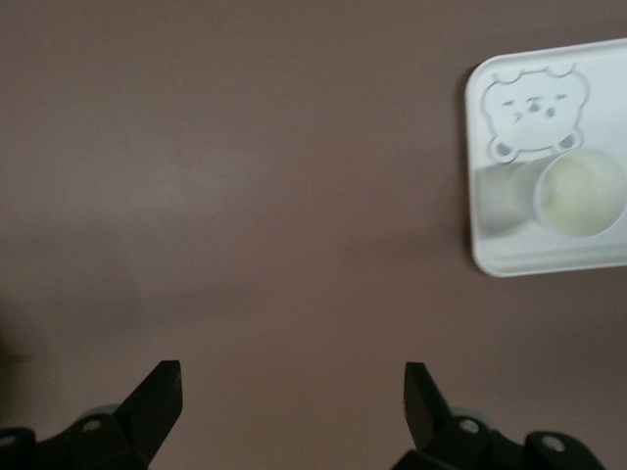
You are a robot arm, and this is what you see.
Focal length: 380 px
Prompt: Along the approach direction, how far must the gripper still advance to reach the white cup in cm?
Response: 22.8

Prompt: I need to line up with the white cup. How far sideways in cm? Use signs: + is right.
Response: 27.1

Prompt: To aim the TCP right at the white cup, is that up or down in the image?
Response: up

